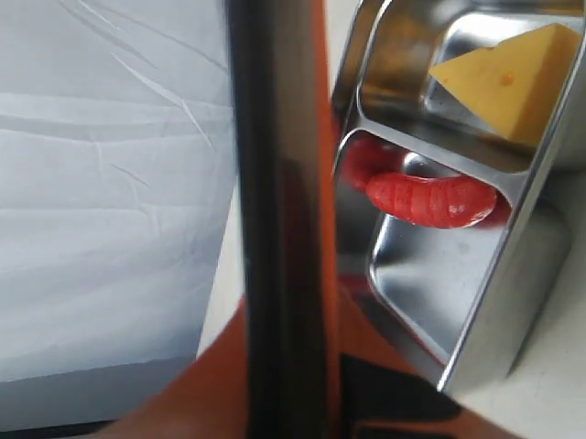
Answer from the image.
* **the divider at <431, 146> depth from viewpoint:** 0.23 m
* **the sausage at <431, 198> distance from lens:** 0.25 m
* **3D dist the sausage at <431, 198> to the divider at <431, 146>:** 0.03 m
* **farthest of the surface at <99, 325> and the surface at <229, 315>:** The surface at <99, 325>
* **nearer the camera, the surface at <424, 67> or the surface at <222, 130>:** The surface at <424, 67>
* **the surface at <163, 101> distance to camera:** 0.61 m
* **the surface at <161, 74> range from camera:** 0.59 m
